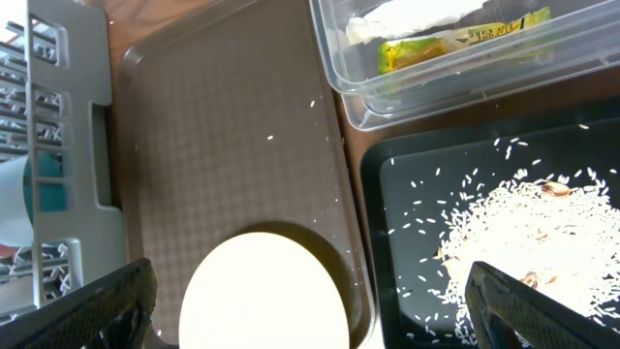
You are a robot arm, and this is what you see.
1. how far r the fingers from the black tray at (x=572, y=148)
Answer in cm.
25.6 cm in a straight line.
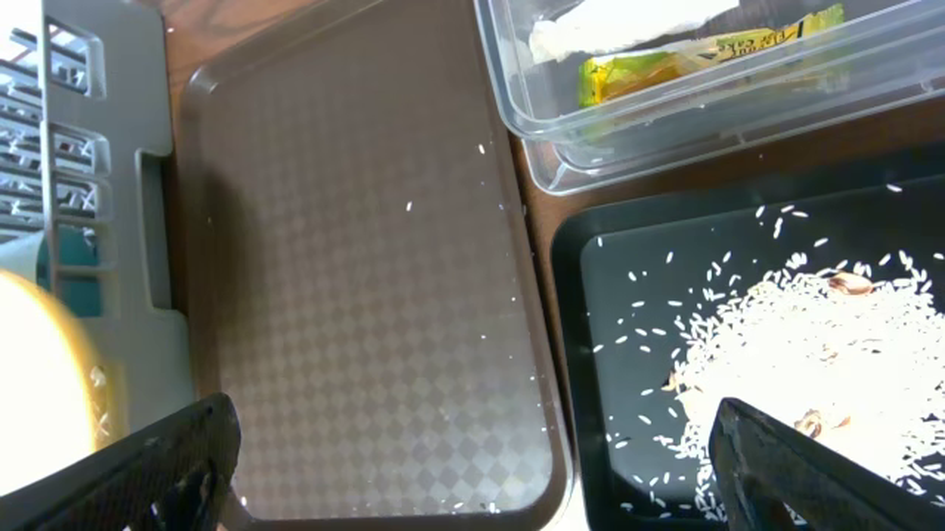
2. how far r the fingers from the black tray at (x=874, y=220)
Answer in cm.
25.7 cm in a straight line.
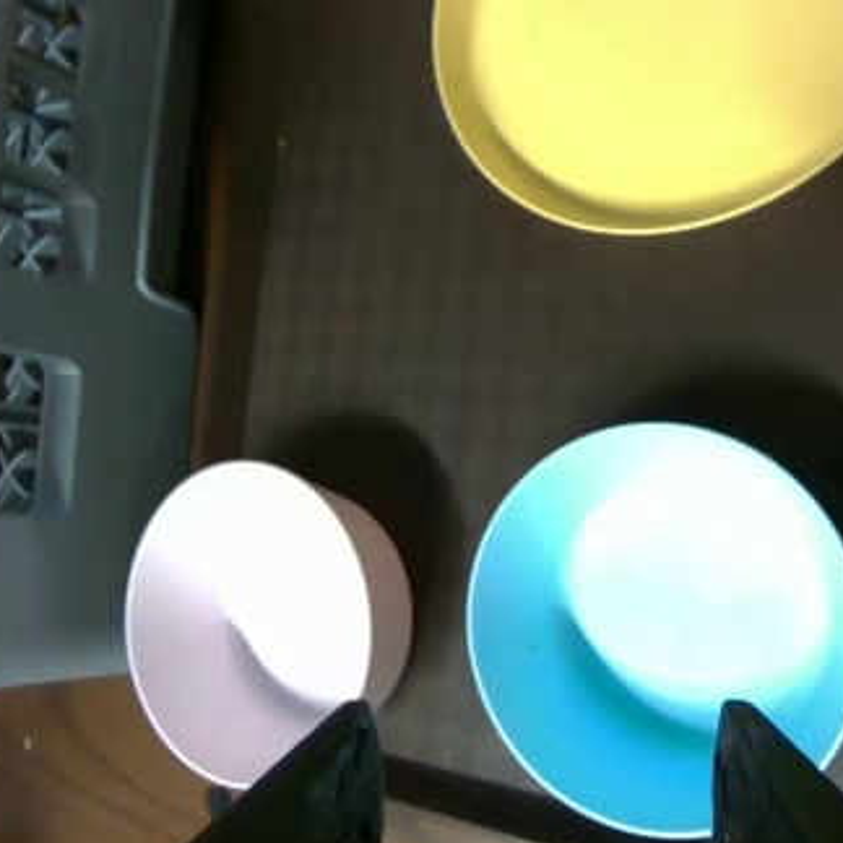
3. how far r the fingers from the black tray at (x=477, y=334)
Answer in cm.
24.9 cm in a straight line.
